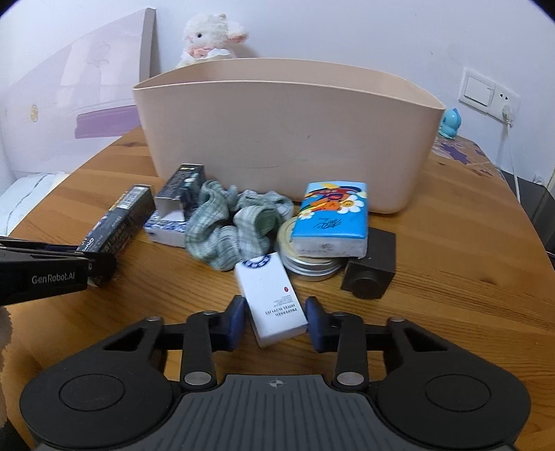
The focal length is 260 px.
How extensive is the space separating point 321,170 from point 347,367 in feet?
0.576

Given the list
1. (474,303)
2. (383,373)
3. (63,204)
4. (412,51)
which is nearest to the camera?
(383,373)

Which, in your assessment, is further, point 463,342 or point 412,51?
point 412,51

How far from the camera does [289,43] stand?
0.473 m

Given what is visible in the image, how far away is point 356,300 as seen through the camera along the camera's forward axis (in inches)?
7.08

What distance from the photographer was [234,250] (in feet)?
0.606

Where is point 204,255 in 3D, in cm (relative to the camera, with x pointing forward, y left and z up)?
(18.7, 5.4, -0.9)

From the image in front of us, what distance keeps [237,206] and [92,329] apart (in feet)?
0.501

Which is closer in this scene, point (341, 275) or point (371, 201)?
point (341, 275)

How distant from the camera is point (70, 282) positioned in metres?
0.122

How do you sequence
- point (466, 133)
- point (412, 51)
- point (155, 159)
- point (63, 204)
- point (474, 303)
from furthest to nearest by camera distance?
point (466, 133), point (412, 51), point (63, 204), point (155, 159), point (474, 303)

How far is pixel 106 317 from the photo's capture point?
160 millimetres

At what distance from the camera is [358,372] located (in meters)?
0.060

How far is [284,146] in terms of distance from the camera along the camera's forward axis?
0.648ft

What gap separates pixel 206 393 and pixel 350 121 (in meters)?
0.186

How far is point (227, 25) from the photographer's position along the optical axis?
40.5 centimetres

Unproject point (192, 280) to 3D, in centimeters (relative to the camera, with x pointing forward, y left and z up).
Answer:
(18.9, 6.5, -2.9)

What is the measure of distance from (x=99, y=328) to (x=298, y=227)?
16.7cm

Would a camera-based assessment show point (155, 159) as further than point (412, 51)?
No

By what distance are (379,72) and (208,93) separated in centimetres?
26.1

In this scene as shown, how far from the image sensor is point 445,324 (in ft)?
0.533

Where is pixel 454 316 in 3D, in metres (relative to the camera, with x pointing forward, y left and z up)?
(0.166, -0.142, -0.059)

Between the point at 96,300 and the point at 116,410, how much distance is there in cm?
17.2
